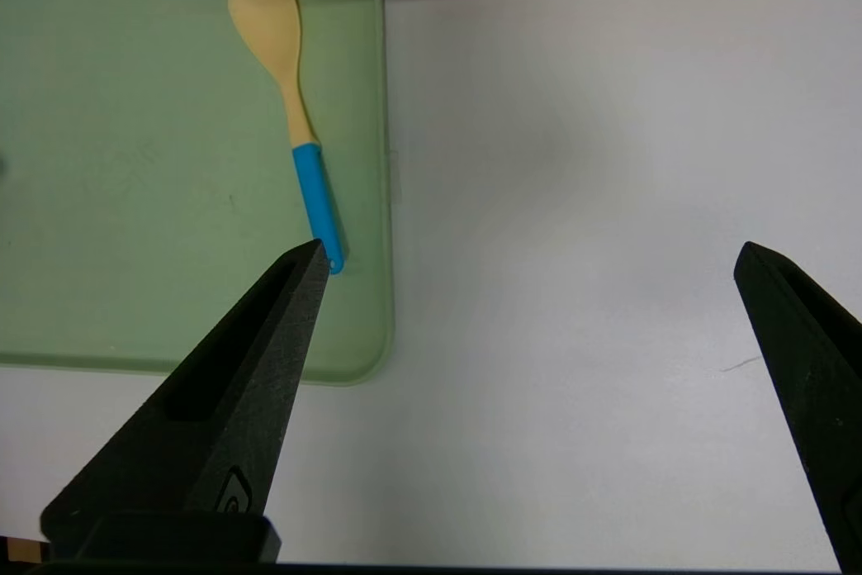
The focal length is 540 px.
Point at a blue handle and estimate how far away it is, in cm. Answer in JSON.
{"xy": [304, 153], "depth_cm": 30.9}
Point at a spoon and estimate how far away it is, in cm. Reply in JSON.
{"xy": [264, 8], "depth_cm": 31.1}
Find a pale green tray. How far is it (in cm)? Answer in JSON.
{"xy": [128, 216], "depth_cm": 35.4}
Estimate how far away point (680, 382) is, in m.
0.30
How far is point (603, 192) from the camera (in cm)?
29.5
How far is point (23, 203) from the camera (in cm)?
37.0
